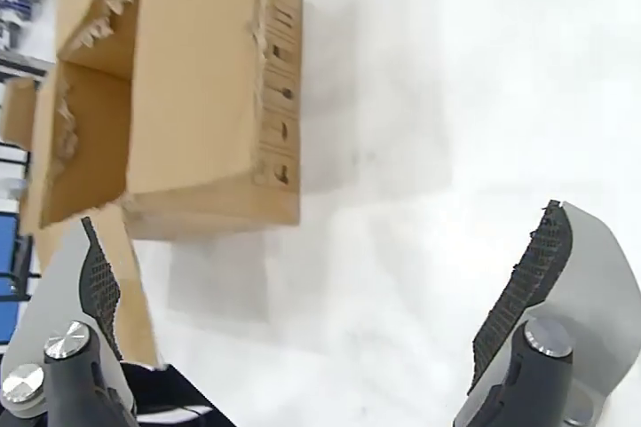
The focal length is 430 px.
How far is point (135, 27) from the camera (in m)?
0.47
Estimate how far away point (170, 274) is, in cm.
58.9
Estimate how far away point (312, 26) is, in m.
0.42
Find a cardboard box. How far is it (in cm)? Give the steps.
Pixel: (19, 95)
Edge pixels: (14, 144), (19, 77)
Apparent size = √((19 - 14)² + (144 - 77)²) = 67 px
Actual size ≈ 21.3 cm
Depth = focal length · actual size / apparent size = 430 · 21.3 / 67 = 136.7 cm
